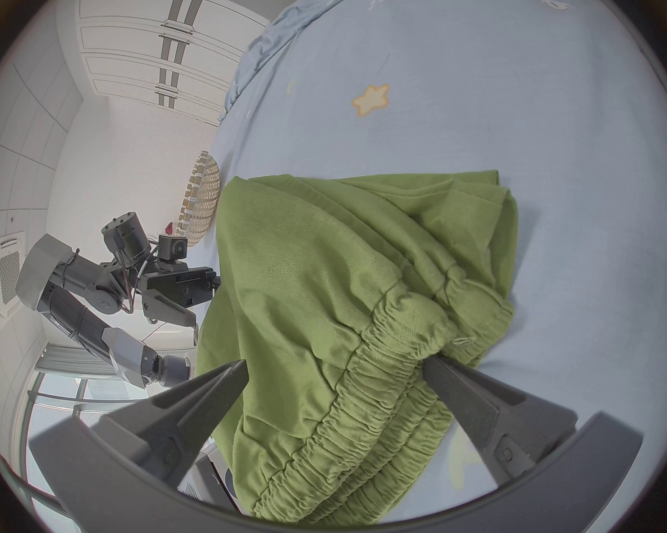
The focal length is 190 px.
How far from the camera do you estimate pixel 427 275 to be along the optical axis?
75 millimetres

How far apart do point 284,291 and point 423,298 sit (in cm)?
7.0

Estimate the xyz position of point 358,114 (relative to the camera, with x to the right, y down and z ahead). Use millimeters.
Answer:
(21, -124, 130)

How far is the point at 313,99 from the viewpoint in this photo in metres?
0.180

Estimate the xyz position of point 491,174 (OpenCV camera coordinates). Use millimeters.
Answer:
(71, -42, 66)

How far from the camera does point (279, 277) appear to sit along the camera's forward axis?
0.332 ft

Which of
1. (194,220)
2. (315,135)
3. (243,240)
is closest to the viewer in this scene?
(243,240)

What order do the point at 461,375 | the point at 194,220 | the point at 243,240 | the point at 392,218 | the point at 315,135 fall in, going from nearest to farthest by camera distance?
1. the point at 461,375
2. the point at 392,218
3. the point at 243,240
4. the point at 315,135
5. the point at 194,220

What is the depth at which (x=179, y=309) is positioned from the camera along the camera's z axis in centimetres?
14.3

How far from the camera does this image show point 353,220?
3.77 inches

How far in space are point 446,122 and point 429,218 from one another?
61 mm

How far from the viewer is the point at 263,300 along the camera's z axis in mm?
108

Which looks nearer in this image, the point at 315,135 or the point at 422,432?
the point at 422,432

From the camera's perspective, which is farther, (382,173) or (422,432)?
(382,173)

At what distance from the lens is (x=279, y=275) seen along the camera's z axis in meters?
0.101

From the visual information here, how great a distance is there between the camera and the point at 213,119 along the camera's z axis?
1582 millimetres

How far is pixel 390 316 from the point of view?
0.246ft

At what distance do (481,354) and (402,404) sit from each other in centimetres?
4.6

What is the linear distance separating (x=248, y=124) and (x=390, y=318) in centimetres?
50.0

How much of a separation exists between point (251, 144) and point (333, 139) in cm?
24.8

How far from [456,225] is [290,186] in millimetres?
101

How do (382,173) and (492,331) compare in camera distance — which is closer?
(492,331)

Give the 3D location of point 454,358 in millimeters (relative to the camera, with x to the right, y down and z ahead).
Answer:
(55, 41, 73)
